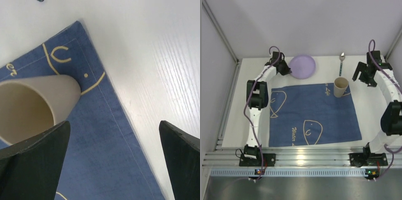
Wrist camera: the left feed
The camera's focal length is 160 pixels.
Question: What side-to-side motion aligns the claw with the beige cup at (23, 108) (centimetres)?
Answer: 13.6 centimetres left.

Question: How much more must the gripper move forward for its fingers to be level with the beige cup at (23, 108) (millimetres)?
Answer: Approx. 65 millimetres.

